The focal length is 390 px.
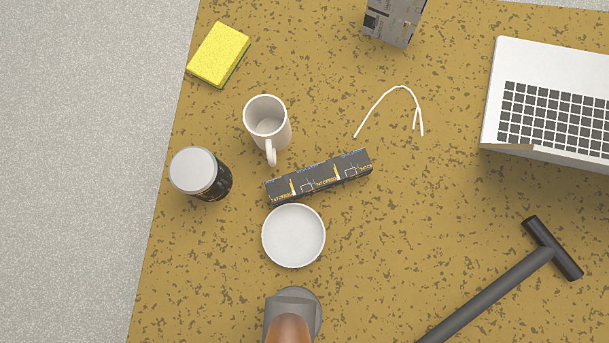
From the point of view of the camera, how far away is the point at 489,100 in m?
0.68

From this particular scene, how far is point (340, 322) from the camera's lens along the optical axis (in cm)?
62.7

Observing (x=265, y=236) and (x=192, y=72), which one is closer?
(x=265, y=236)

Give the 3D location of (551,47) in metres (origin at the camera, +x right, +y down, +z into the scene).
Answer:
(0.439, -0.219, 0.689)

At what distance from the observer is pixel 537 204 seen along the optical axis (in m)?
0.65

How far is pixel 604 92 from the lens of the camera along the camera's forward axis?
669 mm

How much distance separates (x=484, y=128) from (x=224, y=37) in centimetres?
48.6

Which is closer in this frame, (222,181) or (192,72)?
(222,181)

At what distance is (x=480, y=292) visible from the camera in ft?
2.01

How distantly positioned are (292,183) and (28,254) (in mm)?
1273

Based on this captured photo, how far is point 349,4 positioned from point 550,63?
1.225 ft

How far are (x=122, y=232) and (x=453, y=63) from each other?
123.0 centimetres

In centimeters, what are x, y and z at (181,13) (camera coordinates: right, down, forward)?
(-49.6, -63.5, 155.9)

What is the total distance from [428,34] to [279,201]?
1.362 feet

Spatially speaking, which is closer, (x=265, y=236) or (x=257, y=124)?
(x=265, y=236)

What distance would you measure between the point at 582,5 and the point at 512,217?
4.330 feet

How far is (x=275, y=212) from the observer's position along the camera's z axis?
0.65 m

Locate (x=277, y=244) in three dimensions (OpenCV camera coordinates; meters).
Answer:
(-0.045, 0.123, 0.650)

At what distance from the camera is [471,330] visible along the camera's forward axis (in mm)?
616

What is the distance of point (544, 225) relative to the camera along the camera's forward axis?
621 mm

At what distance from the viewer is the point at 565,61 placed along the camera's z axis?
26.88 inches
